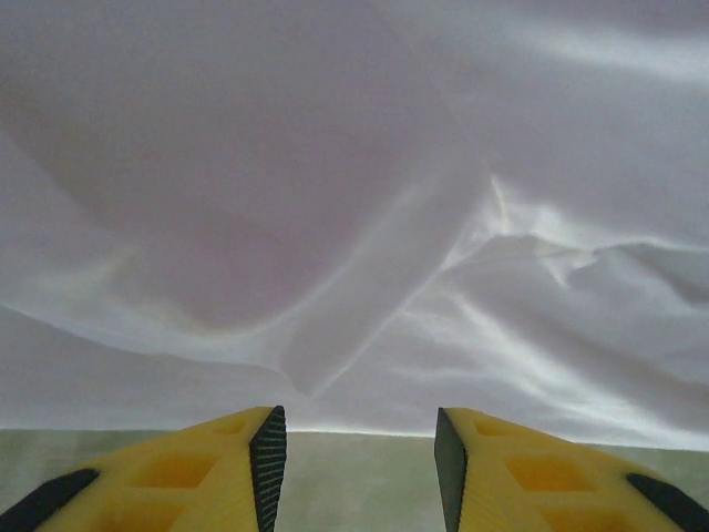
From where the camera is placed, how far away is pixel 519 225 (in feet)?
0.516

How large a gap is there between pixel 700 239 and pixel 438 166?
0.398 feet

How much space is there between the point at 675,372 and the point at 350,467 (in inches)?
6.42

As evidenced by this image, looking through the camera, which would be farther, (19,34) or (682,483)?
(682,483)

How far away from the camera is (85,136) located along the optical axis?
11.9 cm

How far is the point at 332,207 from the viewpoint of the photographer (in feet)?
0.463

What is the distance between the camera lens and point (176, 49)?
0.114m

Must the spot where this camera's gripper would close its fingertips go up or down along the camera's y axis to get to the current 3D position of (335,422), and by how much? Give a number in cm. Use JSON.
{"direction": "down", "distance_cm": 3.6}

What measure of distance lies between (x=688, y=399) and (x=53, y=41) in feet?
0.980

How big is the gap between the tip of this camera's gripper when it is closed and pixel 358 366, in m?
0.077

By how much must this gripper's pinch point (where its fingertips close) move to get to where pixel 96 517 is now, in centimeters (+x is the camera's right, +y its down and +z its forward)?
(-3.4, 0.2, -4.1)

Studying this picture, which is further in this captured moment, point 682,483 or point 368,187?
point 682,483

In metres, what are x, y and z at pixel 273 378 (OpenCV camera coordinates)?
(-0.031, 0.043, 0.166)

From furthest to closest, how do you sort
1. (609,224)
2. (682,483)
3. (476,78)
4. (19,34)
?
1. (682,483)
2. (609,224)
3. (476,78)
4. (19,34)

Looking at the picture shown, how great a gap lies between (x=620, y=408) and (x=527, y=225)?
0.123 meters

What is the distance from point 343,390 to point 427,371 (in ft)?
0.115

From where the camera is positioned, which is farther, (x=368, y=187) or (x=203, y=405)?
(x=203, y=405)

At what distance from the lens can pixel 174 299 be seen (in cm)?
14.5

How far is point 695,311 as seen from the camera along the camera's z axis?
194 mm

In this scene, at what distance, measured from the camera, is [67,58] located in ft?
0.362

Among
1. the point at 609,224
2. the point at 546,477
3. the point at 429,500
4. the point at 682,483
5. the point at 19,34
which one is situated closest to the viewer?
the point at 546,477

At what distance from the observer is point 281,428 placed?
0.302 ft

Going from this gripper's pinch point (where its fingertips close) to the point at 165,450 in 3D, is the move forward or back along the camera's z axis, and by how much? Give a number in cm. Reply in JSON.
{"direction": "back", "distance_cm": 2.5}

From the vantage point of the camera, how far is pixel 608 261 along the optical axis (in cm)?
17.2

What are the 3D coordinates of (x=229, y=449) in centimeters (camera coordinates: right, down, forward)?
(-2.0, 3.0, 7.0)

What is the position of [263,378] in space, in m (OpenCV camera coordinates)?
(-0.035, 0.043, 0.166)

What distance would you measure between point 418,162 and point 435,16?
4.1 centimetres
